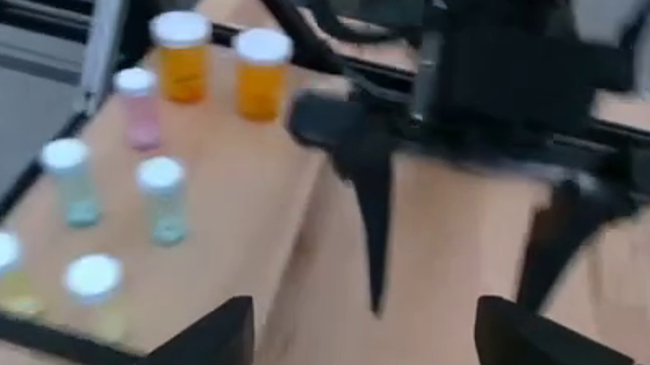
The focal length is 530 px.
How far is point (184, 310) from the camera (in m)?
0.344
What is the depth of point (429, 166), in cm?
53.7
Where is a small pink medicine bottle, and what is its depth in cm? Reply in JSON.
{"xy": [133, 81], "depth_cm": 38.7}
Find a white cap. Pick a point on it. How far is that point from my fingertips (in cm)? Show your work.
Where the fingertips would meet: pixel (368, 327), depth ~ 10.9 cm
White cap: pixel (180, 28), depth ~ 43.5 cm
Ahead = object depth - fingertip depth = 43.5 - 10.9 = 32.6 cm
Right of the fingertips ~ -12.2 cm
Down from the fingertips ~ -19.0 cm
Total distance = sqrt(ahead**2 + right**2 + down**2) = sqrt(32.6**2 + (-12.2)**2 + (-19.0)**2) = 39.7 cm
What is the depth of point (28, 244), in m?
0.358
